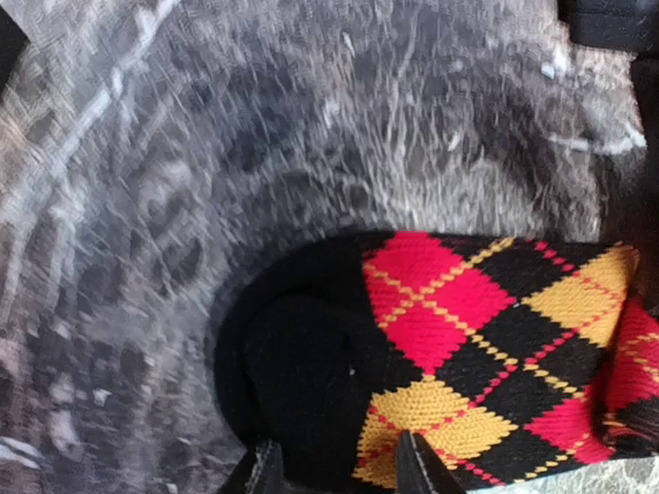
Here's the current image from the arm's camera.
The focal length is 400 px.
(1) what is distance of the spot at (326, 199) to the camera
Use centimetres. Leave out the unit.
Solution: 11.6
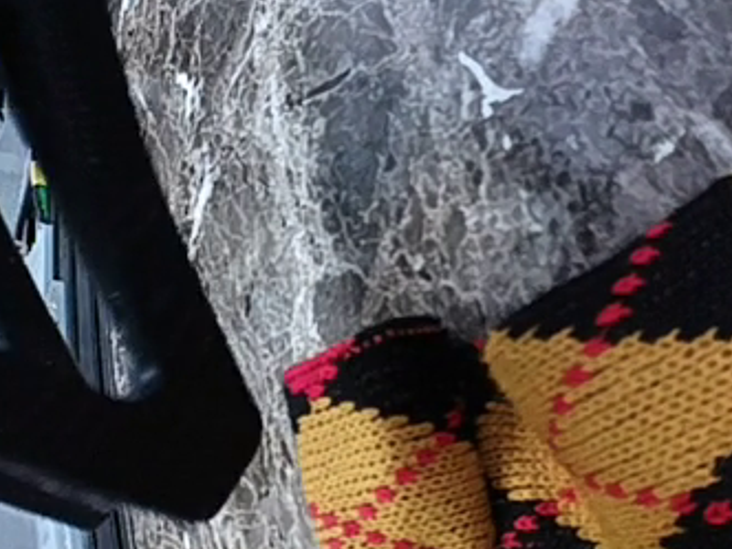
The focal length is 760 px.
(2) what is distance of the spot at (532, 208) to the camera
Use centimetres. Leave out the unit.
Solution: 10.5
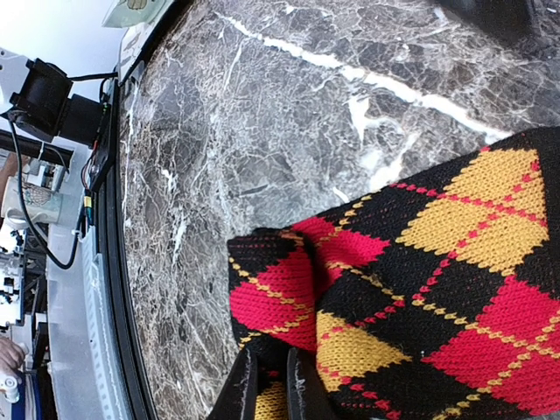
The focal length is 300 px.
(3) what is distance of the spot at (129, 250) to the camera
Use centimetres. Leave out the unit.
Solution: 22.5
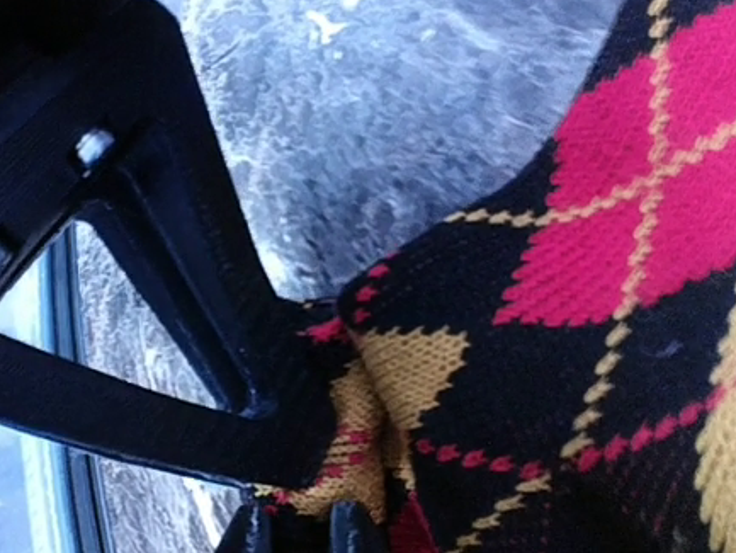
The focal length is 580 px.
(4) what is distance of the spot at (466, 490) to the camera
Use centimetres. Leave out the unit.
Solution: 7.3
